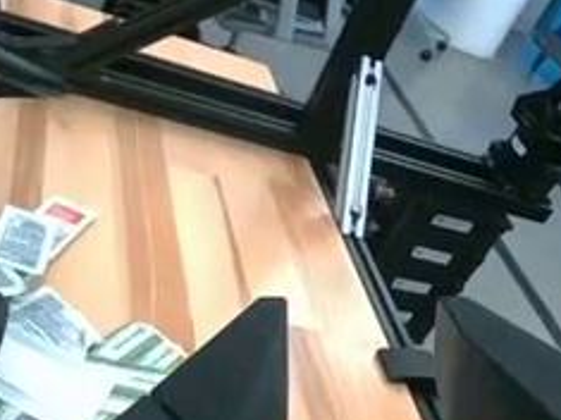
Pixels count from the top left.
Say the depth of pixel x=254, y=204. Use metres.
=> Pixel x=254, y=204 lies at roughly 0.592m from the camera.
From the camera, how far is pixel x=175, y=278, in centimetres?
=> The estimated depth of pixel x=175, y=278 from the camera is 47.9cm.
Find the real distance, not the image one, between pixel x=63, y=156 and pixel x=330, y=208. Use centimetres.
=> In the real scene, pixel x=63, y=156 and pixel x=330, y=208 are separated by 21.8cm, point to point.
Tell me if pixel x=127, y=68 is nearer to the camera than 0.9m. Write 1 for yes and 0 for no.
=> 1
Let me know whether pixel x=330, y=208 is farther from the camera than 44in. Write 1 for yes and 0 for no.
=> 0
